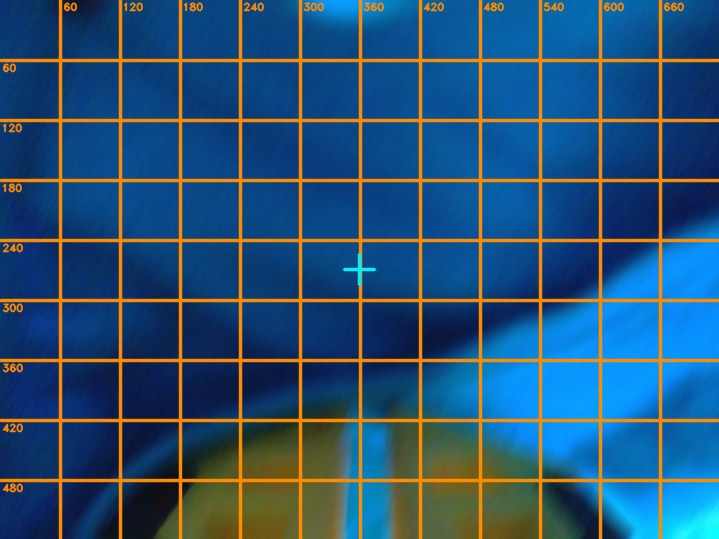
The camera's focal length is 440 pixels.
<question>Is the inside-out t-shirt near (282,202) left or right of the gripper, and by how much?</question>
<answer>left: 1.7 centimeters</answer>
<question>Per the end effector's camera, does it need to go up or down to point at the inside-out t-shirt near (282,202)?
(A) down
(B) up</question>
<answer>(B) up</answer>
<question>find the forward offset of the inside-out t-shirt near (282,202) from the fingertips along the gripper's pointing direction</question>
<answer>1.4 centimeters</answer>
